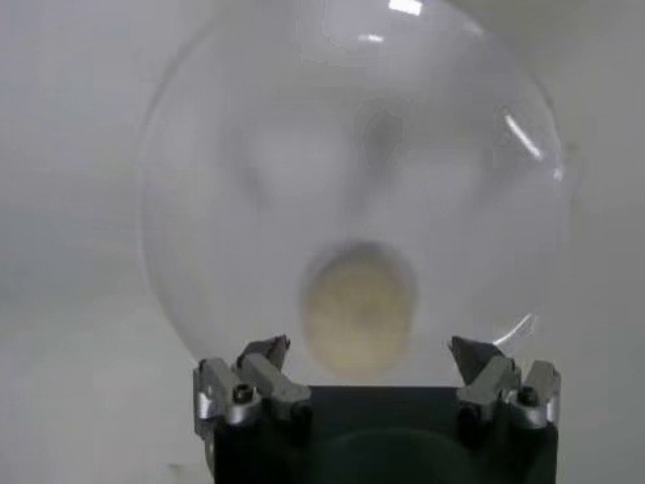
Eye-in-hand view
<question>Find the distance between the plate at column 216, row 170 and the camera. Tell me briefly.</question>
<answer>Looks like 30 cm.</answer>
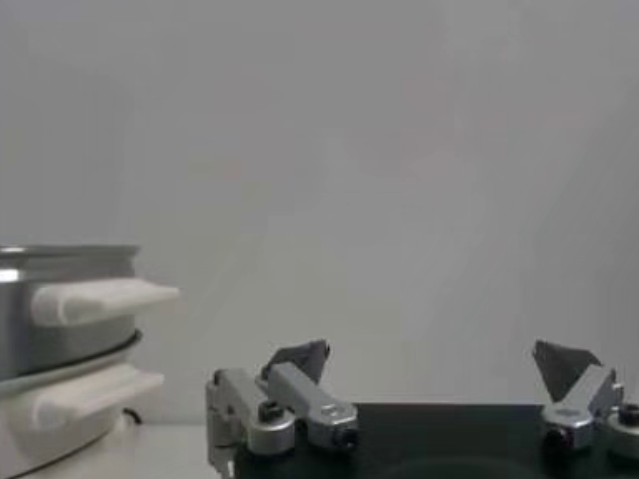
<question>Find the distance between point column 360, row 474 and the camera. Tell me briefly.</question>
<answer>Looks like 13 cm.</answer>
